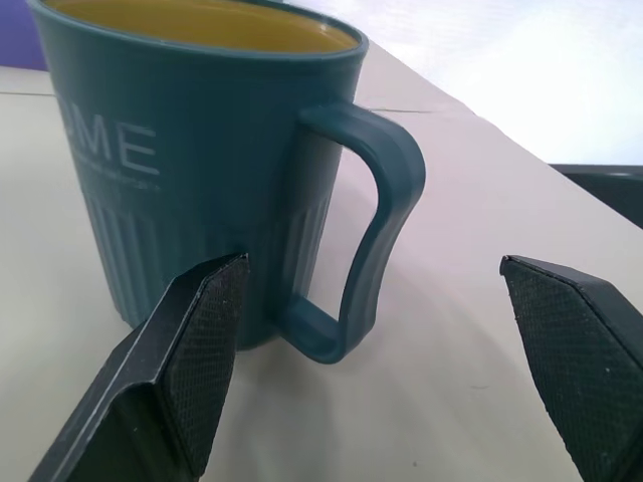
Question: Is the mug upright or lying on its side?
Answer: Upright

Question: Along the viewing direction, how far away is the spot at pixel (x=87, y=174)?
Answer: 9.7 centimeters.

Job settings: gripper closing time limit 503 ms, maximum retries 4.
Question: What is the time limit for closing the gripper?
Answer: 503 ms

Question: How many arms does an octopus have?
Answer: An octopus has eight arms.

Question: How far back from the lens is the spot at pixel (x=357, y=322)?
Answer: That's 10.2 centimeters.

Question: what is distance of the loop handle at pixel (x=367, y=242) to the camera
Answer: The depth is 8.6 centimeters.

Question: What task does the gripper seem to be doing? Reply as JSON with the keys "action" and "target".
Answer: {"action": "grasp", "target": "mug handle"}

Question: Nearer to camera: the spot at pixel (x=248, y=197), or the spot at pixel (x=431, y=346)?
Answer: The spot at pixel (x=248, y=197) is the nearer one.

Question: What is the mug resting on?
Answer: The mug is resting on a pale, light-coloured flat surface.

